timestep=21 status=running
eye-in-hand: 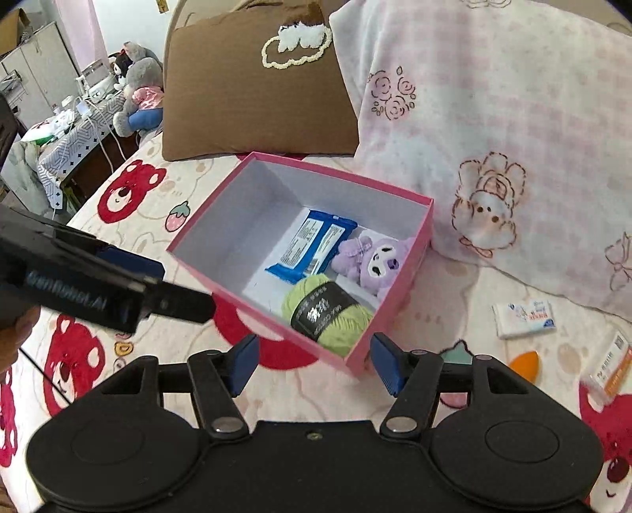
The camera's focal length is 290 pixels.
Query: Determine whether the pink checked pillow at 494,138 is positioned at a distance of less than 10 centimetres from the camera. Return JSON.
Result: {"answer": false}
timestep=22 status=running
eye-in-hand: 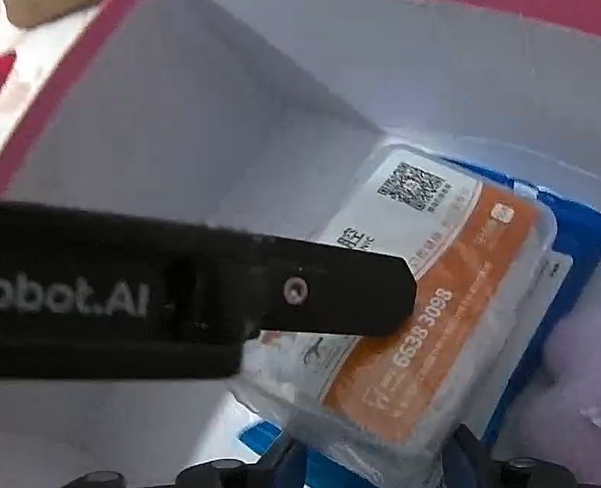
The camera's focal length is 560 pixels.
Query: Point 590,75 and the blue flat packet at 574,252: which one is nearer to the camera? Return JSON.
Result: {"answer": "point 590,75"}
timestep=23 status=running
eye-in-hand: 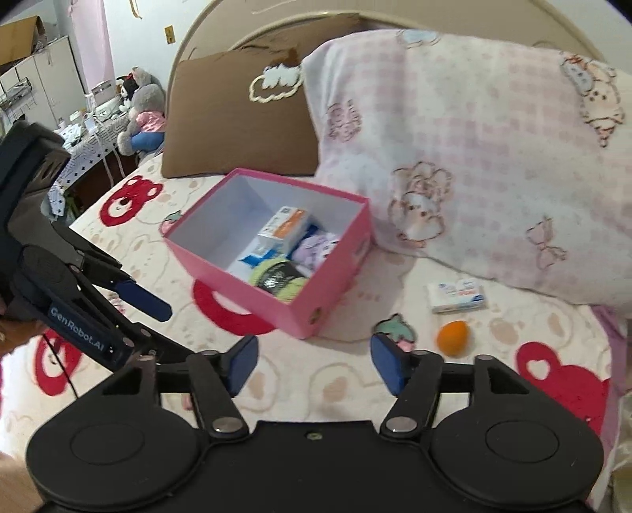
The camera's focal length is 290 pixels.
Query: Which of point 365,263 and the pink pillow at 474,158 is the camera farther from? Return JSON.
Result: {"answer": "point 365,263"}
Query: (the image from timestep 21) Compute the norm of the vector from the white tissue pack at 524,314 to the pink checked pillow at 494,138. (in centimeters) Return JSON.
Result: {"answer_cm": 21.5}
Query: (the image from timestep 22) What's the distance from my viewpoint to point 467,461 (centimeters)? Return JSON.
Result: {"answer_cm": 10.3}
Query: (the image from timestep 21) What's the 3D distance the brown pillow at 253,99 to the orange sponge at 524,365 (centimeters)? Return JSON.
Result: {"answer_cm": 60.5}
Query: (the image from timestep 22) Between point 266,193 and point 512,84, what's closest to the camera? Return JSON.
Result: {"answer": "point 512,84"}
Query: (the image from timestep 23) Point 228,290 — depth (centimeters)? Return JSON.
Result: {"answer_cm": 43.4}
